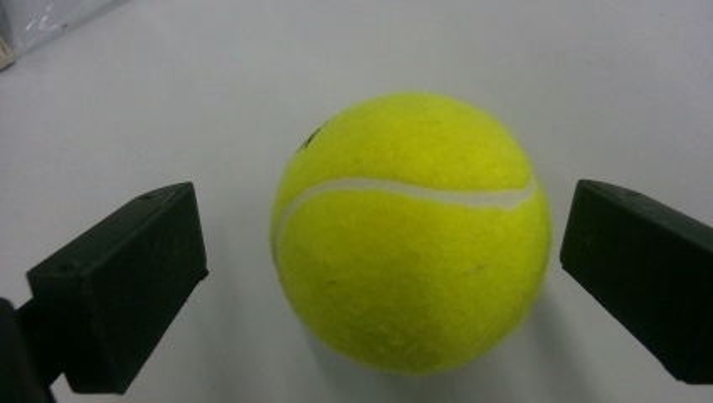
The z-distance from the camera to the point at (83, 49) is 16 cm.
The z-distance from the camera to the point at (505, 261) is 7 cm.
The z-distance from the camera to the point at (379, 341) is 7 cm.
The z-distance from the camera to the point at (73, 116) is 15 cm.
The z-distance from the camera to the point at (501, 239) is 7 cm.
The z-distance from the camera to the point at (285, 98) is 14 cm.
